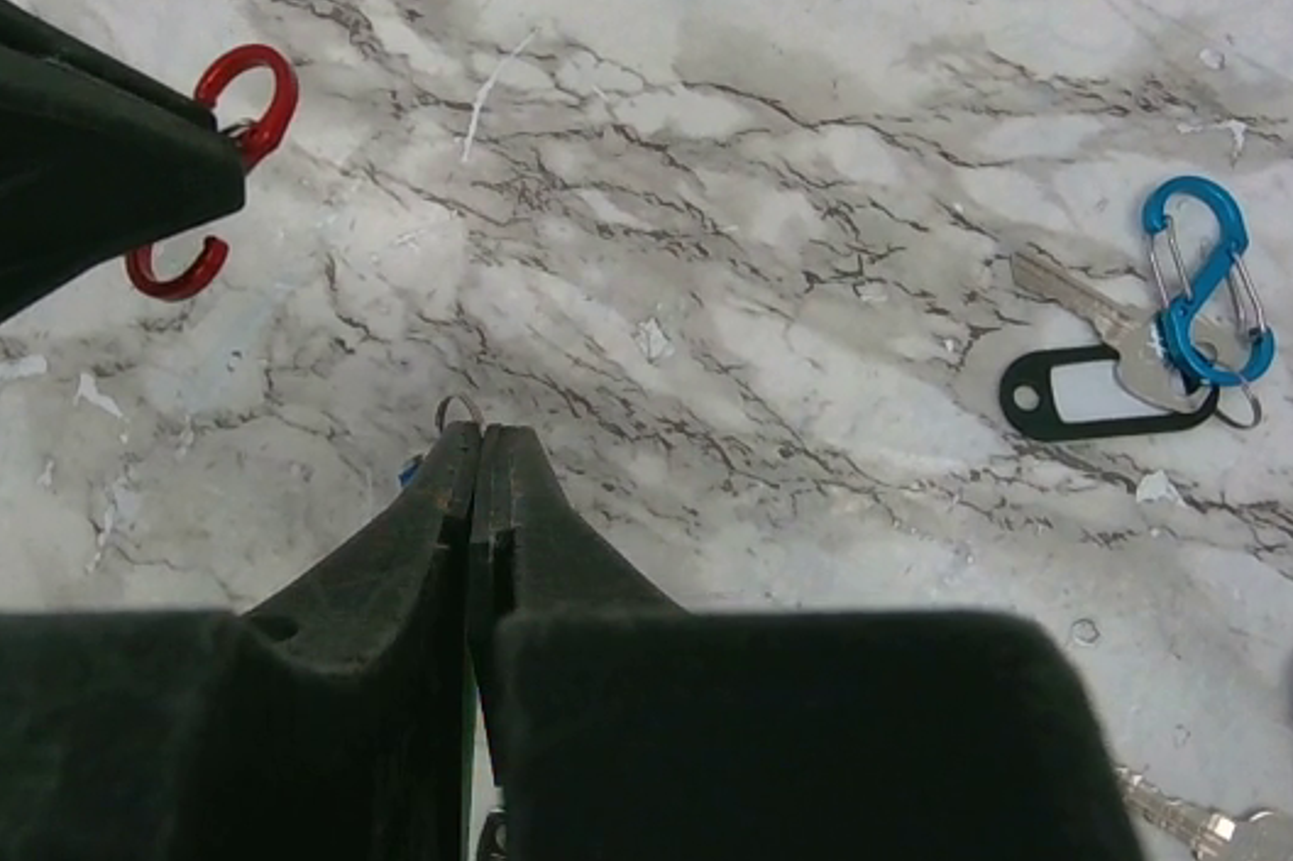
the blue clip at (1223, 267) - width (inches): 0.8
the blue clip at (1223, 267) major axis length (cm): 5.0
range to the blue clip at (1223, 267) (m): 0.225
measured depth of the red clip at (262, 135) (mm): 172
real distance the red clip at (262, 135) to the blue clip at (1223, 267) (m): 0.219
